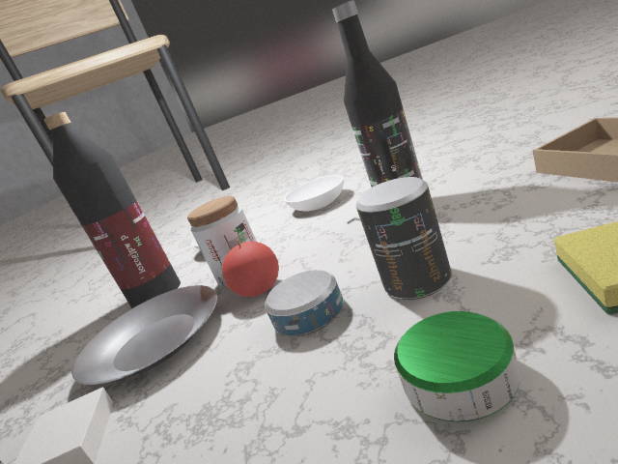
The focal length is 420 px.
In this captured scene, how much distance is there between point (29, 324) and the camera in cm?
81.3

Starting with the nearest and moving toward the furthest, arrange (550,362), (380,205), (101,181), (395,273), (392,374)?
(550,362), (392,374), (380,205), (395,273), (101,181)

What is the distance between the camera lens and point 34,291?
102.6 centimetres

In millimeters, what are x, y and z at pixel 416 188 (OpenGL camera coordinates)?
(103, 41, -404)

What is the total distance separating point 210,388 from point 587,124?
62.4 centimetres

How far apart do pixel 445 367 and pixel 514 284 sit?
0.15 m

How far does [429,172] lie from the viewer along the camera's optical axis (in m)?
0.78

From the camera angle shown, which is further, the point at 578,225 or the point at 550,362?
the point at 578,225

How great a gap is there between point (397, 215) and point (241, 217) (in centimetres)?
27.9

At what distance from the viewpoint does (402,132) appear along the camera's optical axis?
23.04 inches

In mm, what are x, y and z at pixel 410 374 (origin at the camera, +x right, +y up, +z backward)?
(71, -100, -297)

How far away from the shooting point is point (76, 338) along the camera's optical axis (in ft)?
2.18

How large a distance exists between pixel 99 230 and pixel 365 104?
1.392 feet

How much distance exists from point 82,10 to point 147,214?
0.70 meters

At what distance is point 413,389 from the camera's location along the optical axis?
296 millimetres

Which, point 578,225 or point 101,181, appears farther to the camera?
point 101,181

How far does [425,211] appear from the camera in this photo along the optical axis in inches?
15.96

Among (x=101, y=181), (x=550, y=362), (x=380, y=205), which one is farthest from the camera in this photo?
(x=101, y=181)

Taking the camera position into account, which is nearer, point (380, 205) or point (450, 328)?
point (450, 328)

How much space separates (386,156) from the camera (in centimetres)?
58.9

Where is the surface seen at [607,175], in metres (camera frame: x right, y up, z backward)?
(0.360, 0.068, -0.512)

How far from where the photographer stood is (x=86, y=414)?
42.1cm

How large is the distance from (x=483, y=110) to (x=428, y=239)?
2.538 feet
